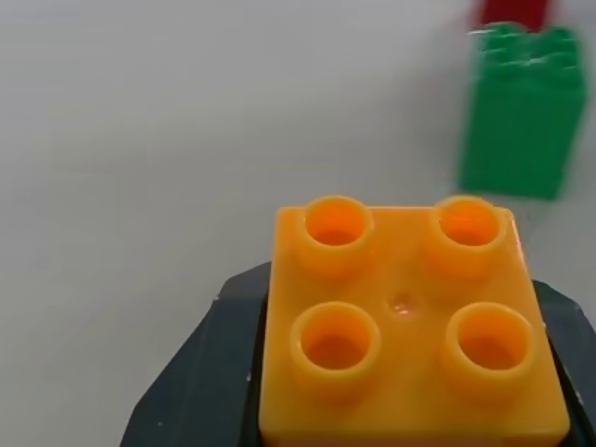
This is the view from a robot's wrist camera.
The span of the green cube at [529, 90] along its longest direction is 4.7 centimeters.
The green cube at [529, 90] is roughly 3.0 centimeters across.
Seen from the camera, the green cube at [529, 90] lies at a depth of 16.2 centimeters.
